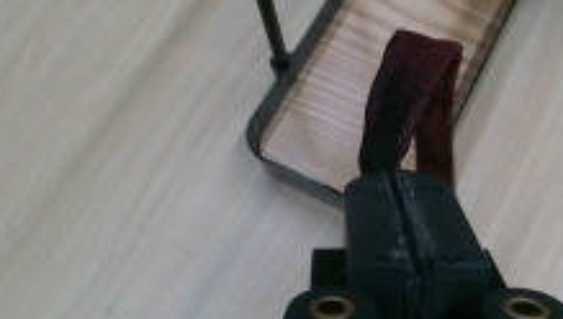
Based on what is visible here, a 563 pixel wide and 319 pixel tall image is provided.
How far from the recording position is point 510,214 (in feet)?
0.931

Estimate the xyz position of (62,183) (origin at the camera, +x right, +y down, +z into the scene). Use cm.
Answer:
(-12.6, 1.5, 34.2)

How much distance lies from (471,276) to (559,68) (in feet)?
0.912

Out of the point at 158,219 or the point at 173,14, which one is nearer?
the point at 158,219

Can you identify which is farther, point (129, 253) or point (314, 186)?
point (129, 253)

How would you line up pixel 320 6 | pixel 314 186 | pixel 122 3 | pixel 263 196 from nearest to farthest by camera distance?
pixel 314 186, pixel 263 196, pixel 320 6, pixel 122 3

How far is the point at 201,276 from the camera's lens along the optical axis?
0.996 ft

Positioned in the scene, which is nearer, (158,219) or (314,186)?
(314,186)

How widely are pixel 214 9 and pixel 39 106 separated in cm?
12.5

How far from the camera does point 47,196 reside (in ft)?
1.119

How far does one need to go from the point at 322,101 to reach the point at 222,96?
0.211 ft

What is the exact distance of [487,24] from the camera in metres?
0.320

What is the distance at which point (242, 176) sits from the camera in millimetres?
322

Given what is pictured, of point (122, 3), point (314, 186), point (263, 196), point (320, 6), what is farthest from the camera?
point (122, 3)

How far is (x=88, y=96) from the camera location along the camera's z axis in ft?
1.192

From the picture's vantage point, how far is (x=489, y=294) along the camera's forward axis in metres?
0.075

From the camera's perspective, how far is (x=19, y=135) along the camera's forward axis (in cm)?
36.2

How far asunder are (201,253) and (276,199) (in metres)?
0.050

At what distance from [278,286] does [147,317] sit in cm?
7.1

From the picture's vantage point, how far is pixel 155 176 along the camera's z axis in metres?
0.332

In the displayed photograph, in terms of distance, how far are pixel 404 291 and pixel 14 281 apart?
0.982 feet

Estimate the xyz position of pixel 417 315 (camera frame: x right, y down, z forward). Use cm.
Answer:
(2.0, 2.3, 7.9)

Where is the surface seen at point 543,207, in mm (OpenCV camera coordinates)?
(139, 25, 282)
